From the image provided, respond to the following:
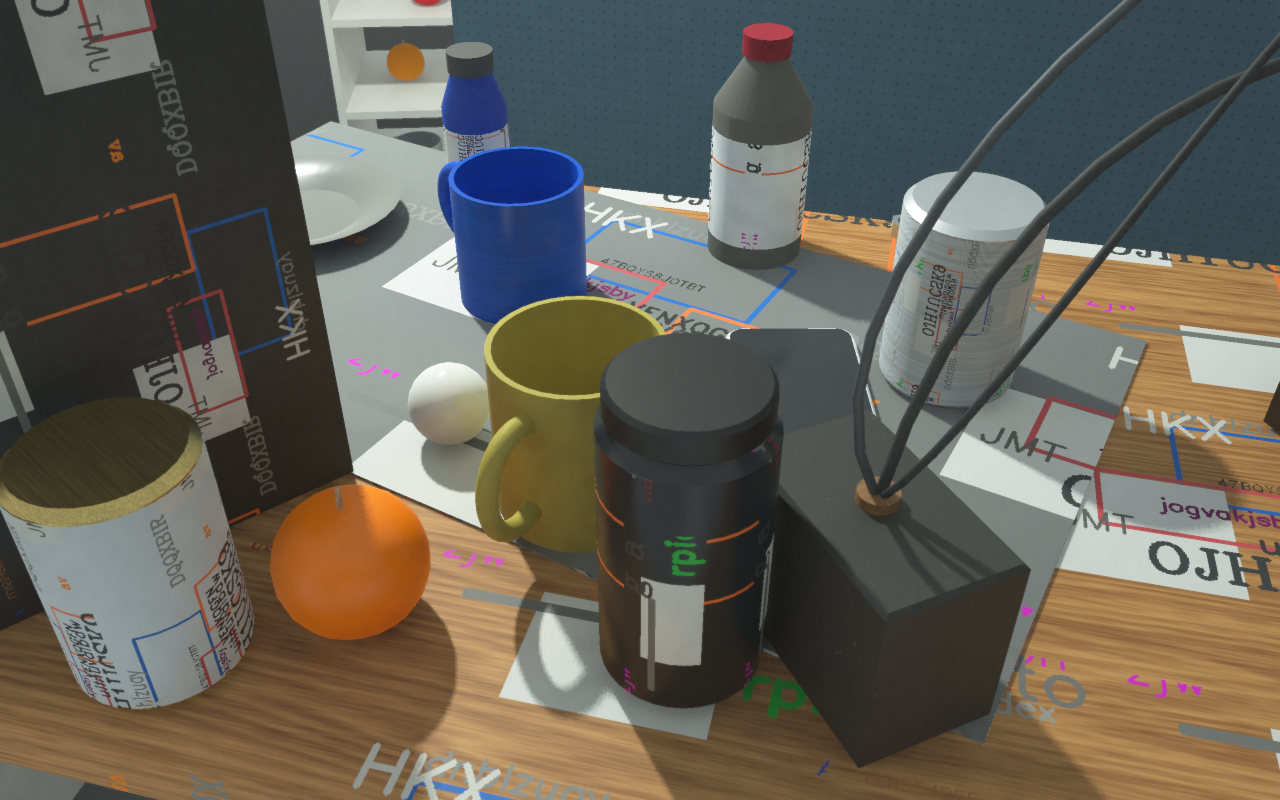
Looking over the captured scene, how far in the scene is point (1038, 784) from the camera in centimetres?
44.4

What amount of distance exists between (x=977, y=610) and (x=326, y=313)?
17.67 inches

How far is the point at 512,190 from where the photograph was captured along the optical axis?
2.385ft

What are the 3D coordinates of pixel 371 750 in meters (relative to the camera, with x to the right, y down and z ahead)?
(-0.106, 0.139, 0.456)

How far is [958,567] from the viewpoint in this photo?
0.415m

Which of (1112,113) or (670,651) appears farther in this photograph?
(1112,113)

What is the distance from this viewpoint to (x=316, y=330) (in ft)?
1.752

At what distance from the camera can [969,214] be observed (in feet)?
1.905

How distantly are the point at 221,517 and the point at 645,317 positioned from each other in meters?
0.206

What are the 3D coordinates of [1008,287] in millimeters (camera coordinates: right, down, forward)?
(187, -57, 585)

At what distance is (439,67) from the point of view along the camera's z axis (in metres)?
2.217

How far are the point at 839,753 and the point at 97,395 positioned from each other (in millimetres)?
336

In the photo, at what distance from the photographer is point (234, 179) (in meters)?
0.473

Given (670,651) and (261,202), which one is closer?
(670,651)

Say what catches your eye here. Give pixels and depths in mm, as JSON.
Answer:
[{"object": "bottle", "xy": [760, 155], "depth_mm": 705}, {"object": "ball", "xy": [449, 403], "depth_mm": 579}]

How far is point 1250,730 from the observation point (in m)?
0.465

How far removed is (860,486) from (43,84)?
1.090ft

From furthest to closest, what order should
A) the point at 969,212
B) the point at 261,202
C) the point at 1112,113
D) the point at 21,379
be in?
1. the point at 1112,113
2. the point at 969,212
3. the point at 261,202
4. the point at 21,379
